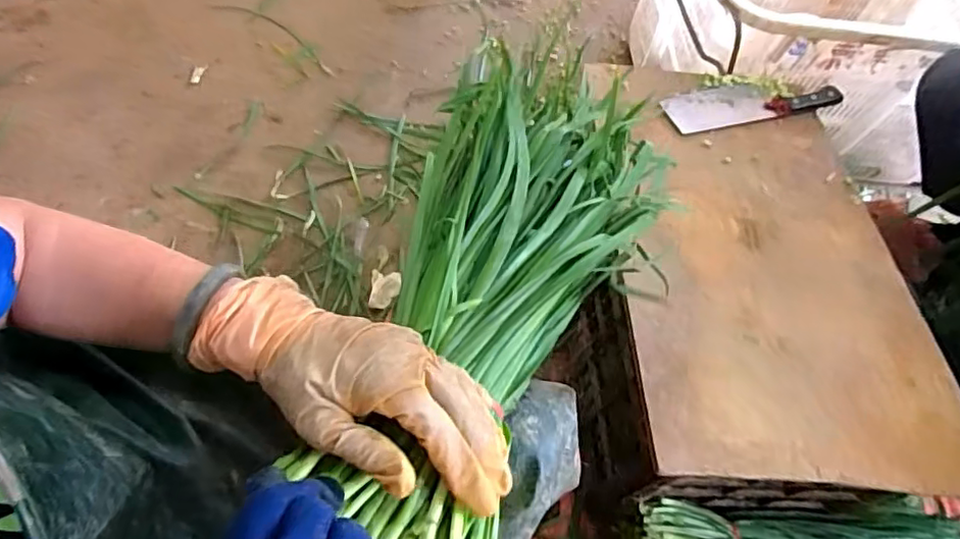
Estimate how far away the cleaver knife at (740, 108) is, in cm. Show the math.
Opposite edges: (666, 119), (838, 89)
Real size parallel to the image plane ≈ 24.5 cm
Apparent size = √((838 - 666)² + (119 - 89)²) = 175 px
Focal length ≈ 600 px
Distance = focal length × real size / apparent size = 600 × 24.5 / 175 = 84.0 cm
